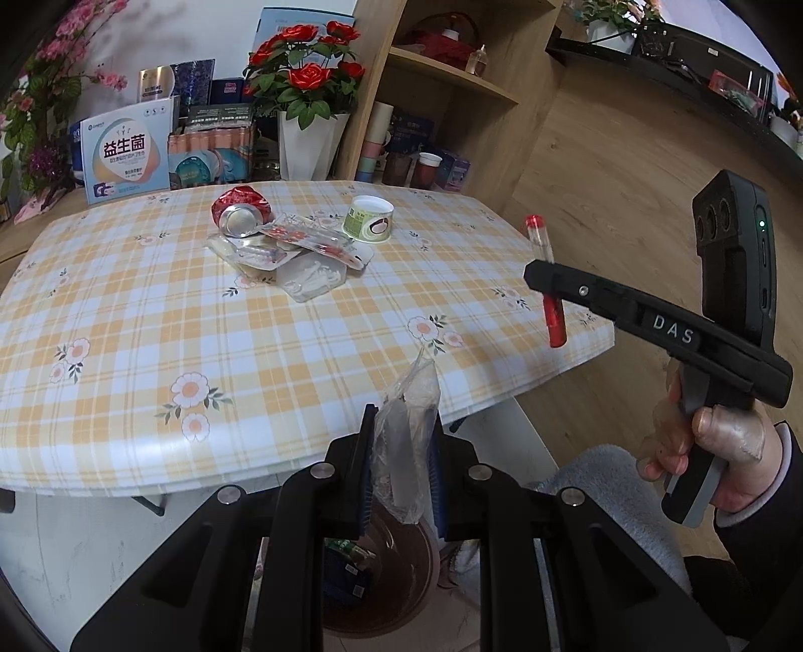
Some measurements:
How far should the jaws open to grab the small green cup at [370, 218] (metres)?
I'd estimate 0.076 m.

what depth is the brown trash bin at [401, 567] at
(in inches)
That's 18.2 in.

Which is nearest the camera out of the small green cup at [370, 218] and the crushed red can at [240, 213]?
The crushed red can is nearer the lens.

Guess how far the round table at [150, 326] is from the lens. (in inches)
I'd say 10.2 in.

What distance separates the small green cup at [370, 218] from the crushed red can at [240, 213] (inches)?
That's roughly 7.8 in.

